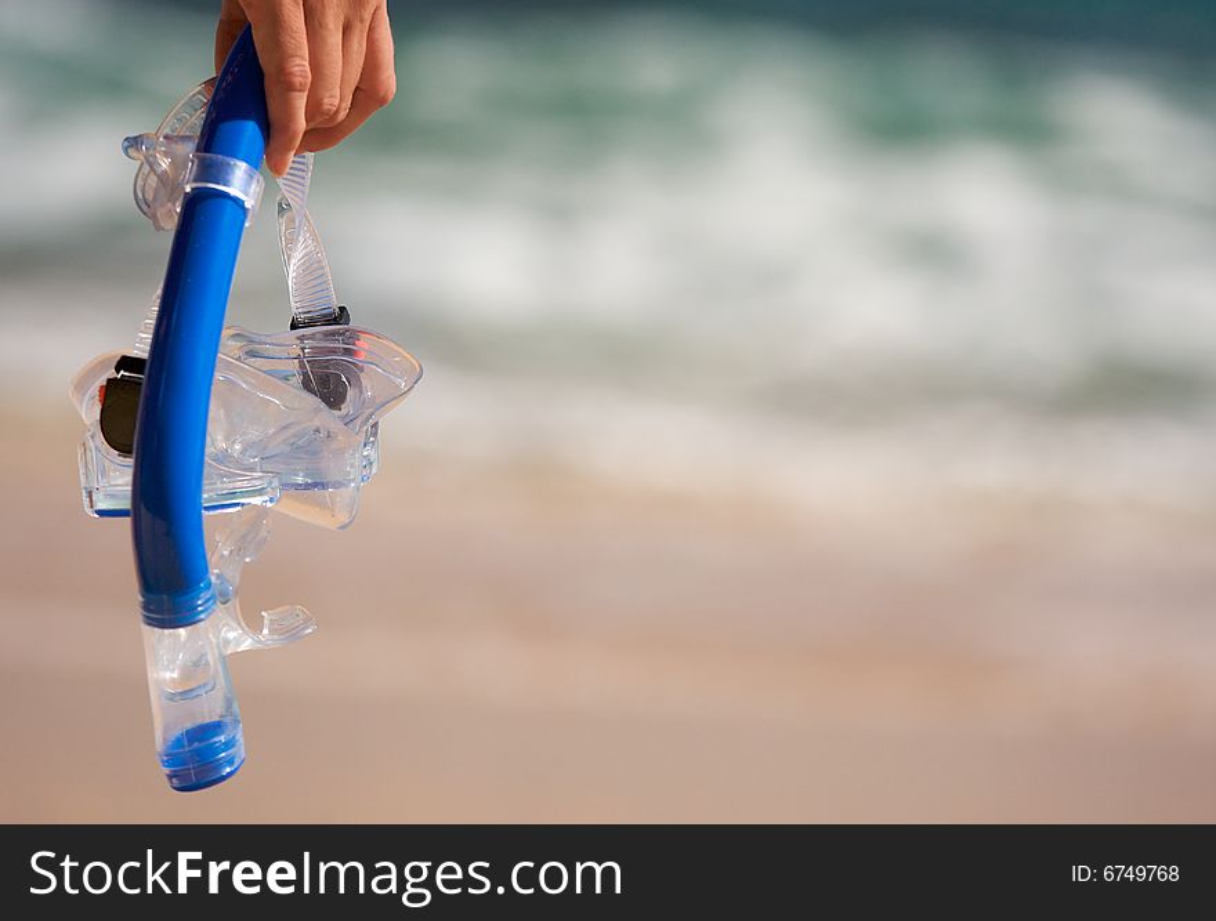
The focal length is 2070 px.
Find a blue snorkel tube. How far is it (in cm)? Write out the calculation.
Location: (181, 437)
Opposite edges: (170, 784), (248, 28)
Size in the image = √((248 - 170)² + (784 - 28)²) = 760 px
Physical size ≈ 29.1 cm
Distance = focal length × physical size / size in the image = 2070 × 29.1 / 760 = 79.3 cm
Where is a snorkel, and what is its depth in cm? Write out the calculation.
Location: (225, 414)
Opposite edges: (203, 784), (248, 33)
Size in the image = √((248 - 203)² + (784 - 33)²) = 752 px
Physical size ≈ 29.7 cm
Distance = focal length × physical size / size in the image = 2070 × 29.7 / 752 = 81.8 cm
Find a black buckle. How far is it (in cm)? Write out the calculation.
Location: (324, 365)
Opposite edges: (321, 321), (332, 409)
Size in the image = √((332 - 321)² + (409 - 321)²) = 89 px
Physical size ≈ 3.8 cm
Distance = focal length × physical size / size in the image = 2070 × 3.8 / 89 = 88.4 cm
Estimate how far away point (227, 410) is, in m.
0.852
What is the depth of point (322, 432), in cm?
86.5
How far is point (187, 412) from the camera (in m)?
0.768
